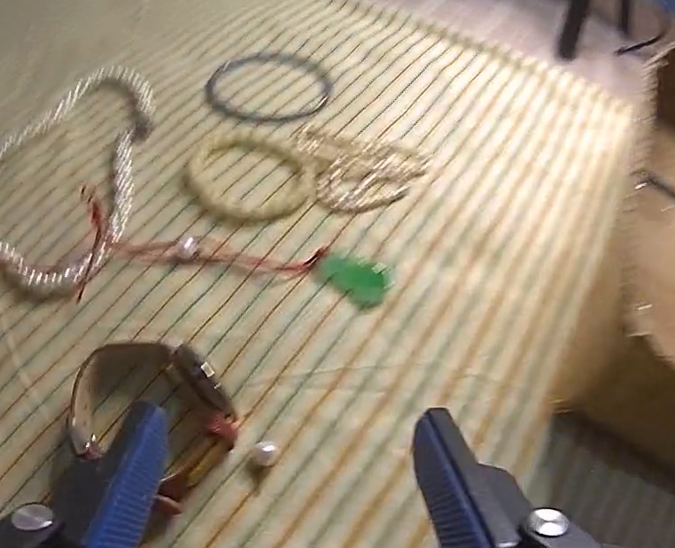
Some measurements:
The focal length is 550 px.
**What's the camera depth reading for the point at <227, 479>?**
17.7 centimetres from the camera.

**So which is further, the point at <430, 53> or the point at <590, 393>?**
I'd go with the point at <430, 53>.

**Let me check the distance from the point at <602, 438> to the point at <233, 18>.**
Close to 33.5 centimetres.

